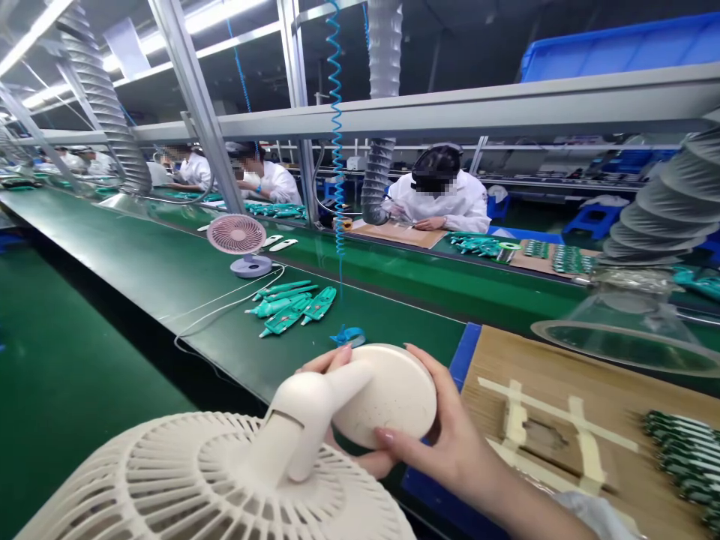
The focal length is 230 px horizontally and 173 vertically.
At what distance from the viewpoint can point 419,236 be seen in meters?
0.992

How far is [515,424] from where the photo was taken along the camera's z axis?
314 millimetres

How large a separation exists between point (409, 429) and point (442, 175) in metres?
1.032

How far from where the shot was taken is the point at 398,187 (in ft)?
3.975

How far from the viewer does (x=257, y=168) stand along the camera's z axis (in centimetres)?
146.9

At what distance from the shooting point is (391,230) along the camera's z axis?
1034mm

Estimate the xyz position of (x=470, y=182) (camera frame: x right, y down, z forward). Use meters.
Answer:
(0.500, -0.529, 1.064)

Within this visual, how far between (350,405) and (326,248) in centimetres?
96.5

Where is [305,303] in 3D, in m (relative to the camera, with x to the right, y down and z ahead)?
(-0.127, 0.102, 0.546)

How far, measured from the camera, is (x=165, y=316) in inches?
20.78

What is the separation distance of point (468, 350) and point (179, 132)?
1257 mm

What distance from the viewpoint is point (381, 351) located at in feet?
0.743

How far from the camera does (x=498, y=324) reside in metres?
0.557

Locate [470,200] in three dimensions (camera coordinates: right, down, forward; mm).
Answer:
(506, -429, 1082)

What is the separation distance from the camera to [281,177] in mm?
1498

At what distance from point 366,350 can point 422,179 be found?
994mm
